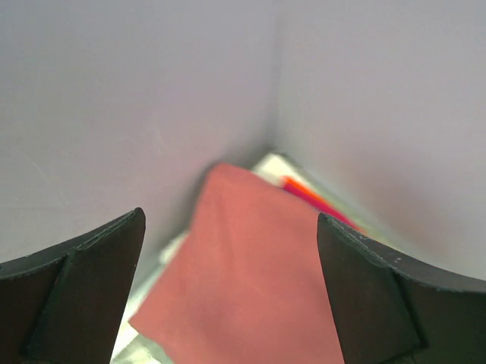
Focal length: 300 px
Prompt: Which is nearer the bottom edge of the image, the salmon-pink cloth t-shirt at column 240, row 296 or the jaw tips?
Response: The salmon-pink cloth t-shirt at column 240, row 296.

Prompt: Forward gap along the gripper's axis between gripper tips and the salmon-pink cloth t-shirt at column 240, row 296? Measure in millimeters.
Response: 22 mm.

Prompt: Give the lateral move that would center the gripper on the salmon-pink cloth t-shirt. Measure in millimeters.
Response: Right: 4 mm.

